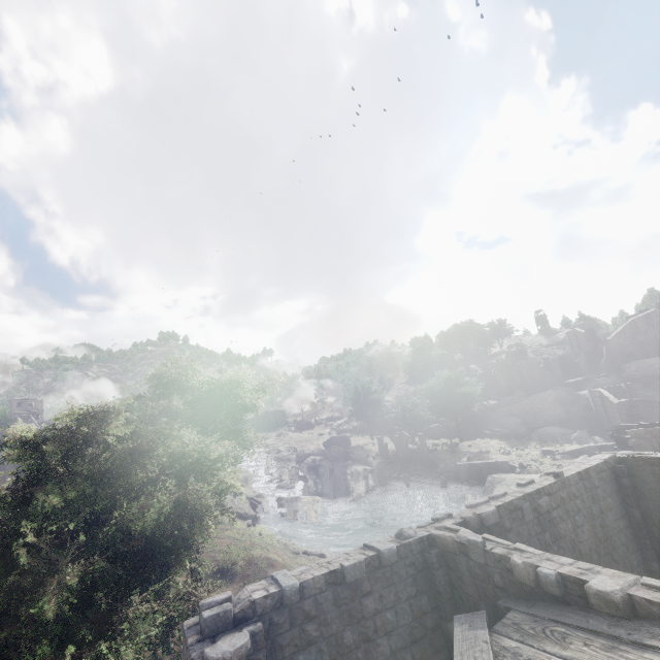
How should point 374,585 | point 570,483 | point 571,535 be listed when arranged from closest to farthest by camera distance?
point 374,585 → point 571,535 → point 570,483

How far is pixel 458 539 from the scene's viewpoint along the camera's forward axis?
8.02 meters

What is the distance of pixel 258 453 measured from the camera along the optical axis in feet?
262

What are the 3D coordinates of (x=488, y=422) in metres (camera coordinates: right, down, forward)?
(31.09, 18.13, 64.81)

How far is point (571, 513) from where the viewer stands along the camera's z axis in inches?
436

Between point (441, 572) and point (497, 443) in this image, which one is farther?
point (497, 443)

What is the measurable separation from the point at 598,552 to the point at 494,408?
198 feet

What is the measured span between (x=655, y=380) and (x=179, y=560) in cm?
7480

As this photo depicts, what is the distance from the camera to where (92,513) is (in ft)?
32.4

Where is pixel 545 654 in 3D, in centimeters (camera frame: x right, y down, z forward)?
(334, 504, 513)

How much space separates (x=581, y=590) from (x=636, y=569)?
9.93 meters

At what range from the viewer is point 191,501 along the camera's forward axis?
9281 mm

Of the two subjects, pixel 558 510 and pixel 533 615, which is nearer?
pixel 533 615

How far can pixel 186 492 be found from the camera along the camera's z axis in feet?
28.8

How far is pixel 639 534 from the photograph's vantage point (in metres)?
12.2

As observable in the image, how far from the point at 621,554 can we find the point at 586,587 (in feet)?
31.0

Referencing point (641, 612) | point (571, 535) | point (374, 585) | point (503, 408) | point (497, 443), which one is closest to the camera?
point (641, 612)

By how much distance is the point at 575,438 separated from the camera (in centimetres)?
4944

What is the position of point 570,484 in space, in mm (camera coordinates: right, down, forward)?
(8391, 5373, 11500)

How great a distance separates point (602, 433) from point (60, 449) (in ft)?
219

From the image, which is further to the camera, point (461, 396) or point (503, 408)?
point (503, 408)

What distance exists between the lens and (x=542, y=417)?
196 ft

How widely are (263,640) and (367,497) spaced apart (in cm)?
4401
